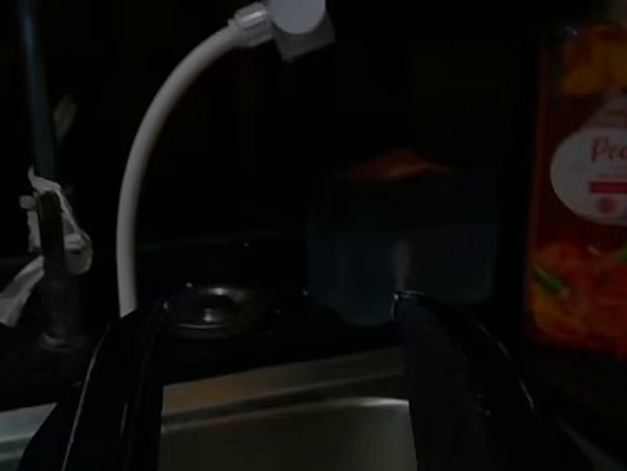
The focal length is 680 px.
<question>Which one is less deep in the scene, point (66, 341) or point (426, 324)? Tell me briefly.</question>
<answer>Point (426, 324), by the look of it.</answer>
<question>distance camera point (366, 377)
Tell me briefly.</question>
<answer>Point (366, 377) sits about 494 mm away.</answer>
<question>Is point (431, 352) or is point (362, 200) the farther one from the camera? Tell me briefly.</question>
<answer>Point (362, 200) is further away.</answer>
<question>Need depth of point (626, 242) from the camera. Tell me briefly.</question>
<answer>It's 449 mm away.</answer>
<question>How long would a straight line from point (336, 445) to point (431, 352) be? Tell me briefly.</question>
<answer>Looks like 406 mm.</answer>
